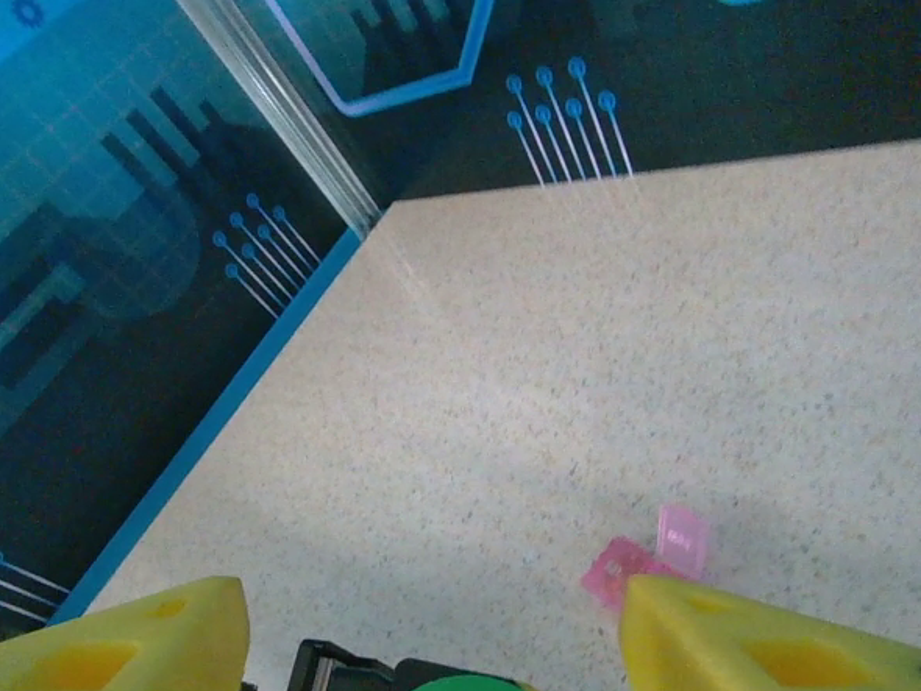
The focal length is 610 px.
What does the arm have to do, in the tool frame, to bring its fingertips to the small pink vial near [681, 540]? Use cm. Go 14.0 cm to the right, 15.6 cm down and 19.5 cm forward.
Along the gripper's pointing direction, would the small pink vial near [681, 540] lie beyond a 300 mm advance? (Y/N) N
